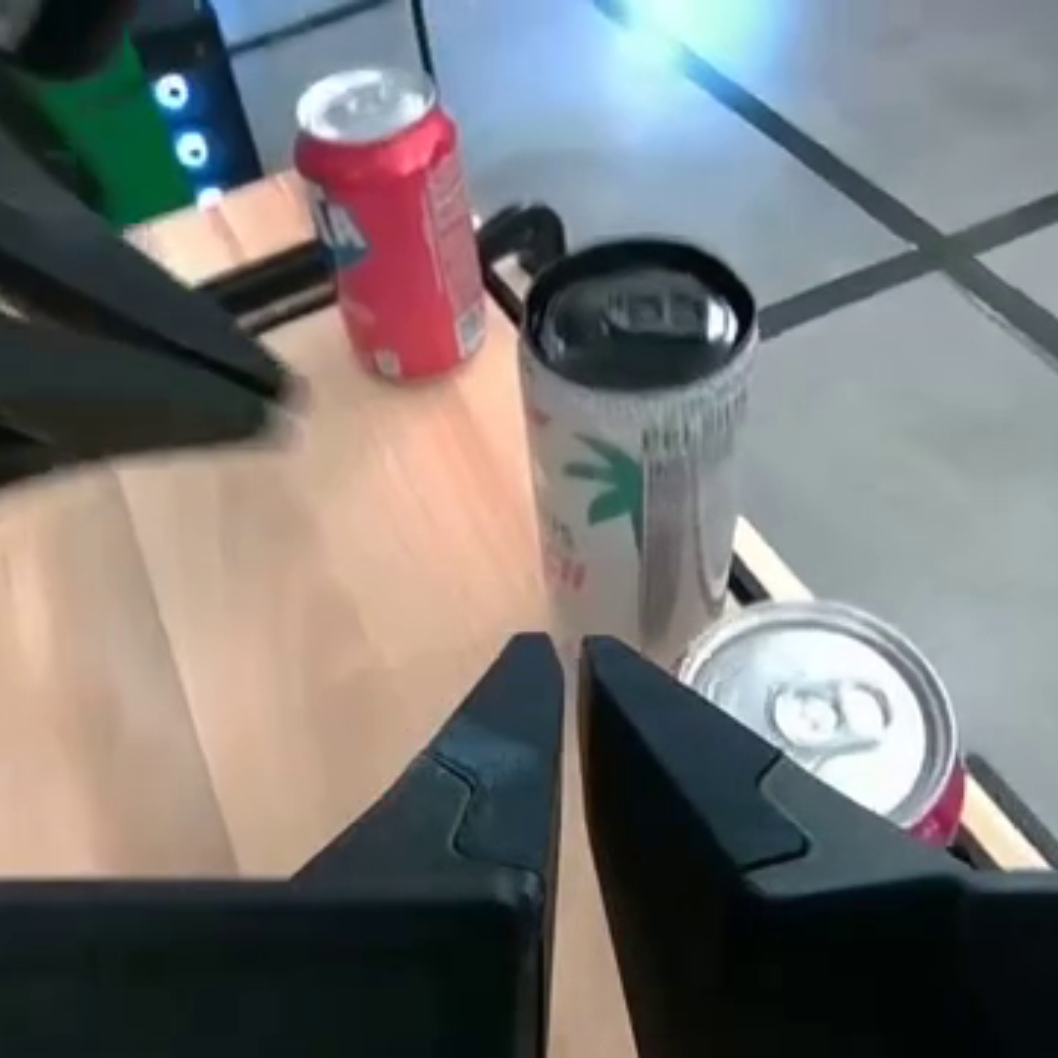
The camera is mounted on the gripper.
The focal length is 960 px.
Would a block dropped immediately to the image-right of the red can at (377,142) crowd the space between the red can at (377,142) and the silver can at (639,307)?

yes

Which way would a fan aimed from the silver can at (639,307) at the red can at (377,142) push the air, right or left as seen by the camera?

left

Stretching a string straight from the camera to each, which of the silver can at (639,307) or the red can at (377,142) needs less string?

the silver can

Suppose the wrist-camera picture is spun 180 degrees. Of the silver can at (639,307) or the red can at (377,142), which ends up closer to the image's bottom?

the red can

